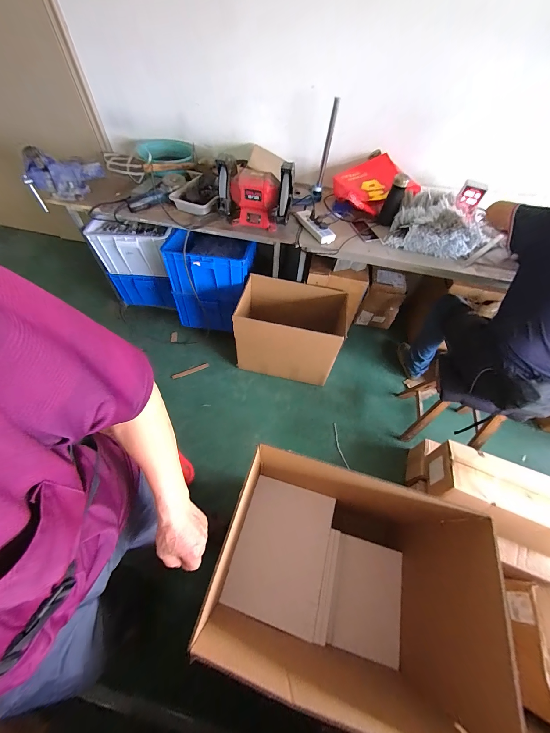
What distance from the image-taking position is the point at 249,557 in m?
0.952

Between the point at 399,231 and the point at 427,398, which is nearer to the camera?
the point at 399,231

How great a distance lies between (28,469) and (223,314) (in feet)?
4.136

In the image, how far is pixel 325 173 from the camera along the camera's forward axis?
1276mm

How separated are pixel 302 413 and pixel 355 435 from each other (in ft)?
0.925

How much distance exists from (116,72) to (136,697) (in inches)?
84.78

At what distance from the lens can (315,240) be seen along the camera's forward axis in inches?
43.97

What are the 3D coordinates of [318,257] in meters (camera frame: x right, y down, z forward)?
(0.198, -0.500, 1.192)

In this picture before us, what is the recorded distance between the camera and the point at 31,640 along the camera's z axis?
268mm

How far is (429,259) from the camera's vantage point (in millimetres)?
1107

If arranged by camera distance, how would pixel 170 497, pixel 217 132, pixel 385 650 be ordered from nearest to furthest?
pixel 170 497
pixel 385 650
pixel 217 132

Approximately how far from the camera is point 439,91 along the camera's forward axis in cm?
96.7

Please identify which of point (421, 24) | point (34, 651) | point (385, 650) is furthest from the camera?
point (385, 650)

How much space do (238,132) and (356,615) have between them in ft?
8.245

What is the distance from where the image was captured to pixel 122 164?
4.399 ft

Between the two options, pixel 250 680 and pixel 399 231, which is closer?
pixel 250 680

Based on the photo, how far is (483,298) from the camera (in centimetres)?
125.9

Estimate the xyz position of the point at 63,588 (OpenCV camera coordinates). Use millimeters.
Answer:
(-225, 236, 277)

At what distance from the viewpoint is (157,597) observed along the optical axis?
2.932 ft

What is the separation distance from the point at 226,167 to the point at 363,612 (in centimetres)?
214.4

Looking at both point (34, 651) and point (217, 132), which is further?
point (217, 132)

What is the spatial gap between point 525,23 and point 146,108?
1419mm

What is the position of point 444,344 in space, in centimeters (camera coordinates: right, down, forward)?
(83.9, -10.8, 129.0)
